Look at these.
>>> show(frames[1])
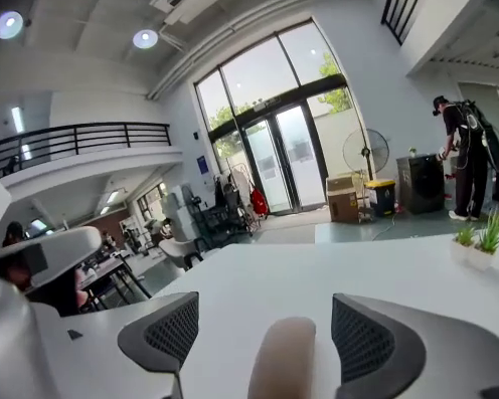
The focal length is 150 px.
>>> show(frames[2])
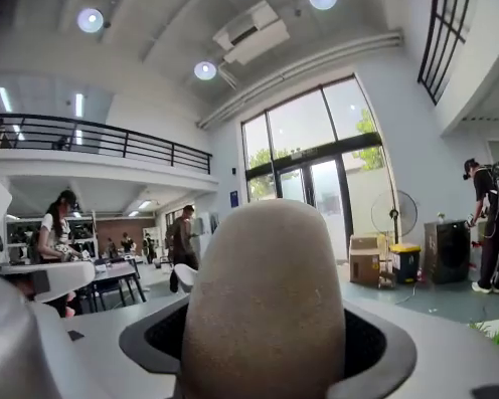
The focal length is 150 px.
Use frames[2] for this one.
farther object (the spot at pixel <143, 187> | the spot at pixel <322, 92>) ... The spot at pixel <143, 187>.
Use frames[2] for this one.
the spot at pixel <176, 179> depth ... 3.58 m.
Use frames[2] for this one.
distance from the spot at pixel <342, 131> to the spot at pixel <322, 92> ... 1.21 m.
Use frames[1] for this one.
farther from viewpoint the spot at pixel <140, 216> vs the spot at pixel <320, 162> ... The spot at pixel <140, 216>.
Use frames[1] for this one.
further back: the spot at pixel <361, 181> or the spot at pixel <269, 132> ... The spot at pixel <269, 132>.
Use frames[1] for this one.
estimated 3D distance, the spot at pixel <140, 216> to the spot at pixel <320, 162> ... 6.37 m.
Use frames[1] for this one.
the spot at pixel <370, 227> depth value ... 1.73 m.
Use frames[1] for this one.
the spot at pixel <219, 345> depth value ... 0.21 m.
